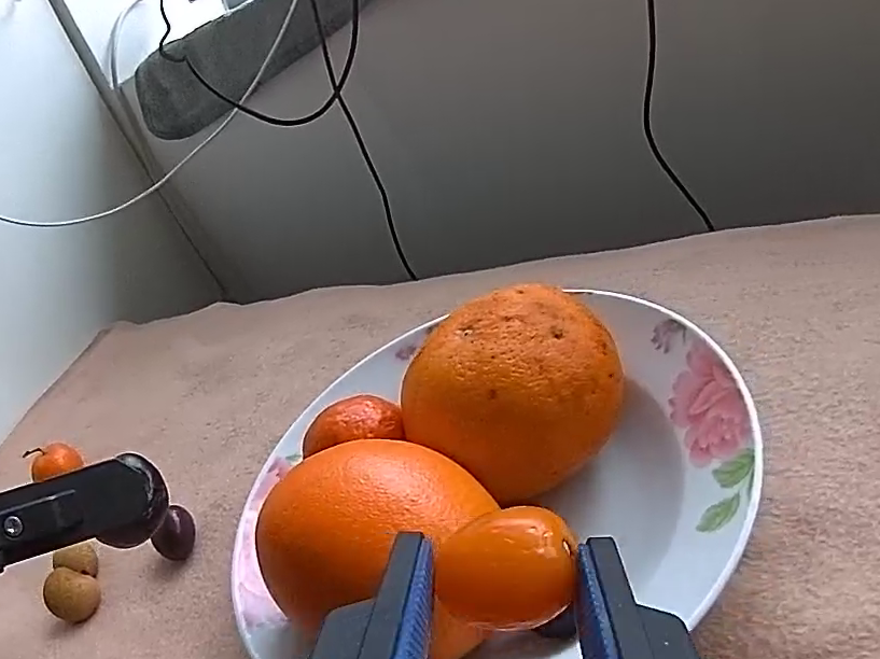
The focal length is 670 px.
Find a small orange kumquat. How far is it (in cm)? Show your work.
Position in the image: (505, 568)
Opposite edges: (506, 509), (506, 629)
Apparent size = 629 - 509 = 120 px
Real size ≈ 2.2 cm
Distance from the camera = focal length · real size / apparent size = 670 · 2.2 / 120 = 12.3 cm
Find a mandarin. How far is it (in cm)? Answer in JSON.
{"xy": [355, 423], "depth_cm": 21.7}
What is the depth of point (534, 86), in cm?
40.7
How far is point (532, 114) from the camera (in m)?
0.421
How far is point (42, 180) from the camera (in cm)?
47.3
